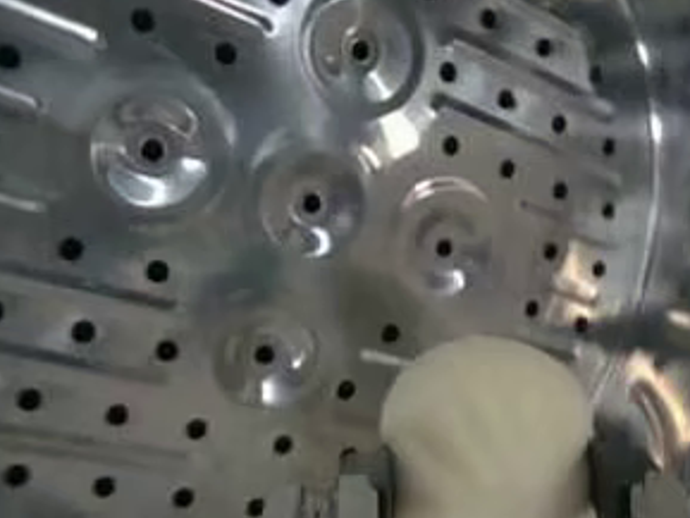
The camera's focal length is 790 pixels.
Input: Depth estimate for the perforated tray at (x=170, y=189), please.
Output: ~24.4 cm
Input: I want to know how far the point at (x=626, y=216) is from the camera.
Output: ~29.2 cm
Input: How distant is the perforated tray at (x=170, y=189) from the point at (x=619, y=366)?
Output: ~17.1 cm
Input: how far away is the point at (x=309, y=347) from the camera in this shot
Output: ~26.4 cm
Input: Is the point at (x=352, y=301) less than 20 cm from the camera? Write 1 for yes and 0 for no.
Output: 0
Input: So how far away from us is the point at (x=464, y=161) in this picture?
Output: ~27.2 cm
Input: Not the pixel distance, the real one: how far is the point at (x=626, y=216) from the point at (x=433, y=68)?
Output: ~9.5 cm
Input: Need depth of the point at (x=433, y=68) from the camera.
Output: ~26.6 cm
